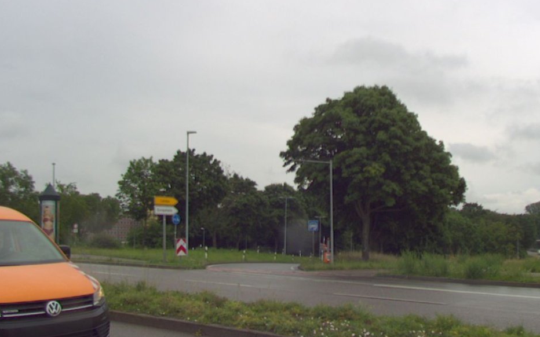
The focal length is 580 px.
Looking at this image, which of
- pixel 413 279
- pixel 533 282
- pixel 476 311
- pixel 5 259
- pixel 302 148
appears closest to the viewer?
pixel 5 259

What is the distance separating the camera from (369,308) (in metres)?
10.7

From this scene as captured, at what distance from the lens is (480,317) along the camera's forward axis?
949 cm

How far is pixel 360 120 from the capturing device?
38.4m

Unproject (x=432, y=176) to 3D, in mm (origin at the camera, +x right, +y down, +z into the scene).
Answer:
(11632, 532, 40968)

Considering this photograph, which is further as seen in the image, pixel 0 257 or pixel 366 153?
pixel 366 153

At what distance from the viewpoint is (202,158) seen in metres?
79.2

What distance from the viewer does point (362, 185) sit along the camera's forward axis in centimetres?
3583

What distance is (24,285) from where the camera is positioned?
729 cm

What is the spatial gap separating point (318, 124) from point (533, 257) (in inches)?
637

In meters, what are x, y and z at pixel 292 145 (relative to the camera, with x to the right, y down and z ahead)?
(1.66, -1.63, 42.06)

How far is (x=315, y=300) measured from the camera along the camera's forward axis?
1218 centimetres

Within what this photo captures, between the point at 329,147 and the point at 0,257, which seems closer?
the point at 0,257

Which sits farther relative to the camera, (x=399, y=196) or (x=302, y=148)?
(x=302, y=148)

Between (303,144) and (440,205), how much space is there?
1103 cm

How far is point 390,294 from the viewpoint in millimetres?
13910

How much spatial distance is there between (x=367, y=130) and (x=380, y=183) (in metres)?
4.49

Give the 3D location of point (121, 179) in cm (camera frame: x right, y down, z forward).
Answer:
(-1877, 142, 7431)

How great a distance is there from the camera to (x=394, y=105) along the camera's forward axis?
41827 millimetres

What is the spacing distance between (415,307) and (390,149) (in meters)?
26.0

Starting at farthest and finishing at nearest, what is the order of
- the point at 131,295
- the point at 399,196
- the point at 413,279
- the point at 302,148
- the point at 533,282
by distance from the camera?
the point at 302,148 > the point at 399,196 > the point at 413,279 > the point at 533,282 > the point at 131,295

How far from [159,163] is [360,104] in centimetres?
4306

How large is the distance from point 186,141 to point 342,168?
10.6 m
